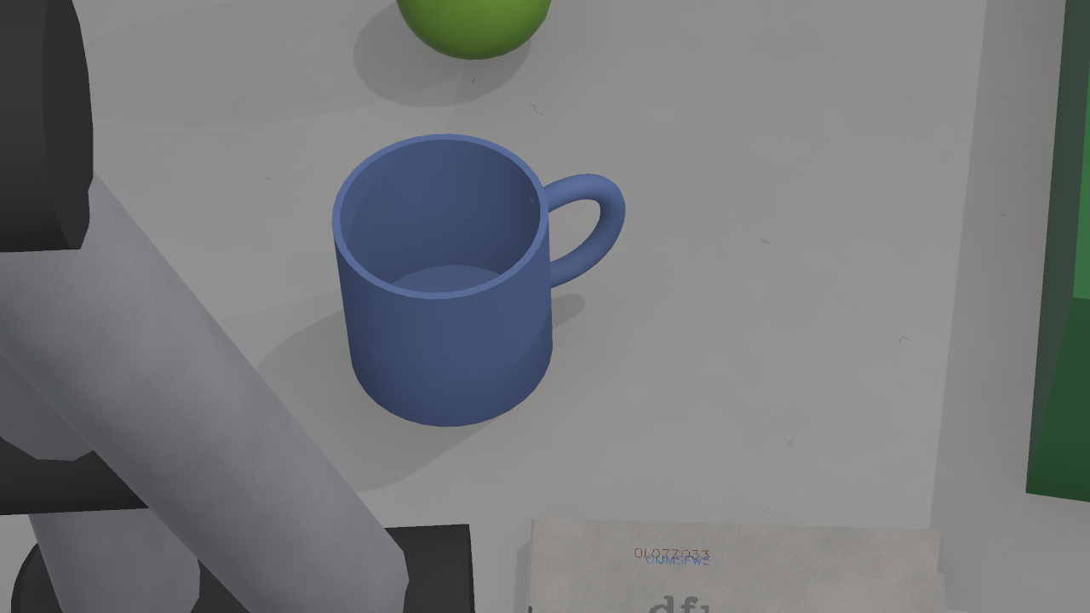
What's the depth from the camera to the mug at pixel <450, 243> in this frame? 38.4 inches.
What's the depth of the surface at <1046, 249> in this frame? 38.8 inches.
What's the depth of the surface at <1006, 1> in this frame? 42.5 inches.
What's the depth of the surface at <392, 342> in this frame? 35.7 inches.
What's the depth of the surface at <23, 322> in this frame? 24.3 inches.
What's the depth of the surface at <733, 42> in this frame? 42.0 inches.
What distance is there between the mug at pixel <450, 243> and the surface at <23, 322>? 14.6 inches.
